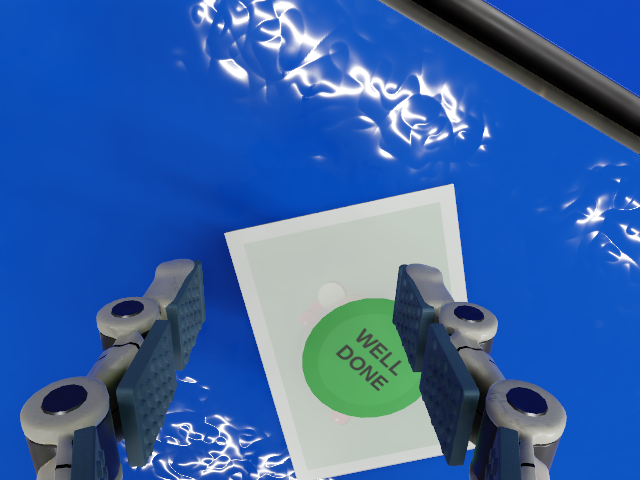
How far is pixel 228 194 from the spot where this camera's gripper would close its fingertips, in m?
0.083

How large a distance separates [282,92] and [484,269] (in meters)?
0.124

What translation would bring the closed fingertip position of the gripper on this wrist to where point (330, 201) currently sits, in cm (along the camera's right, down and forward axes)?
(1.1, -4.0, 6.5)

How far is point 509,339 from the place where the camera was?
23.0cm

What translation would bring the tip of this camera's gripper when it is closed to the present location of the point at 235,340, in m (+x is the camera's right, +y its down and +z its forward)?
(-0.036, 0.026, 0.086)

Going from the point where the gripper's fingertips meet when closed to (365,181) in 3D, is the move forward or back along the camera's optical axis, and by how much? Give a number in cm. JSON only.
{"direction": "forward", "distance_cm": 6.3}

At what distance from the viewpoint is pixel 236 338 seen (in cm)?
22.3

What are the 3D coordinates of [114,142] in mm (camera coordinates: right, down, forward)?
(-87, -41, 191)

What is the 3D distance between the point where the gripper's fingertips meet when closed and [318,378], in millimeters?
97

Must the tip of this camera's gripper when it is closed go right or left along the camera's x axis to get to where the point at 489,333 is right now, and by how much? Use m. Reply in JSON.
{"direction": "right", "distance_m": 0.049}

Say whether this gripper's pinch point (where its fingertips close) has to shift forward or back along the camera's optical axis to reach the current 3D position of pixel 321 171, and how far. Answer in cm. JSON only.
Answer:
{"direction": "forward", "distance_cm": 6.1}

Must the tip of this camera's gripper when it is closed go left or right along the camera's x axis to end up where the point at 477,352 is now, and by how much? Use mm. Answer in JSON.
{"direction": "right", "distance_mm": 44}

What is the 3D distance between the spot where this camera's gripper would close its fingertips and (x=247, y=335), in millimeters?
93

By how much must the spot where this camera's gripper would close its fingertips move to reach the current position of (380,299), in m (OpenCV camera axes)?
(0.034, 0.005, 0.074)

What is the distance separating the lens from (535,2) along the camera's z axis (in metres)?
0.181

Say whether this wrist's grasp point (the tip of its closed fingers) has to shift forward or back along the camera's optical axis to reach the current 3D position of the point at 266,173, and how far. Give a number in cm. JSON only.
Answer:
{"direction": "forward", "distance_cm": 6.0}

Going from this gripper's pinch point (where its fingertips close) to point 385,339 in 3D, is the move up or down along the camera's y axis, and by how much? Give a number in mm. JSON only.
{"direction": "down", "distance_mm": 25}

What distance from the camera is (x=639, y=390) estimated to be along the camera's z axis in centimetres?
24.3

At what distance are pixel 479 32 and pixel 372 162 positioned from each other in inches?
2.76

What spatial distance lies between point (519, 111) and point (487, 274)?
7.6 cm
